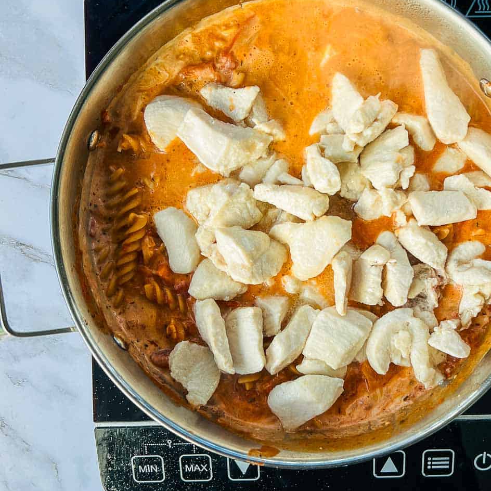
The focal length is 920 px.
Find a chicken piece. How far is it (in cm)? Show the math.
Position in the image: (441, 101)
Edge pixels: (424, 48), (466, 153)
Size in pixels = sqrt((466 - 424)^2 + (153 - 48)^2) = 113 px
True size ≈ 6.8 cm
Depth = focal length * true size / size in pixels = 920 * 6.8 / 113 = 55.4 cm
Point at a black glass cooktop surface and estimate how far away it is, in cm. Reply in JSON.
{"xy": [384, 479], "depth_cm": 56.8}
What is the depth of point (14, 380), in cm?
60.6
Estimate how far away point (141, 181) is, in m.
0.56
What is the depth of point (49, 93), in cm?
59.3
